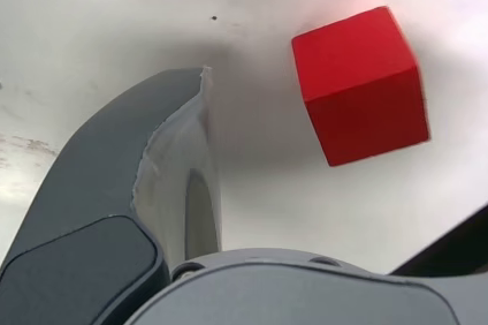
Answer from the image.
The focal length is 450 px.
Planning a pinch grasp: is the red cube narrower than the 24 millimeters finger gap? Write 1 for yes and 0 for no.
0

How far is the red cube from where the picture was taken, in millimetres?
158

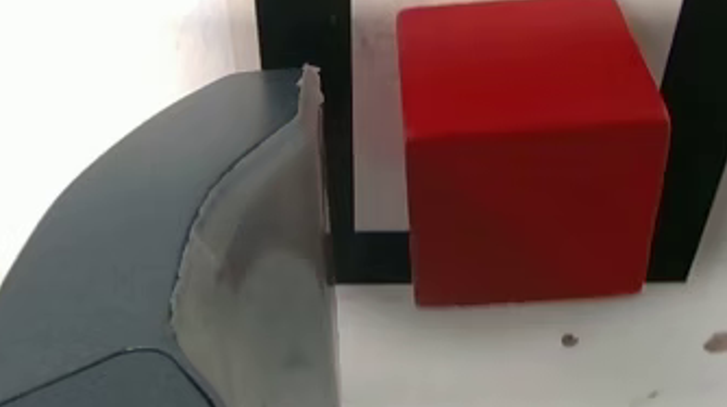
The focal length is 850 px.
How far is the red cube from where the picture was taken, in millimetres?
132

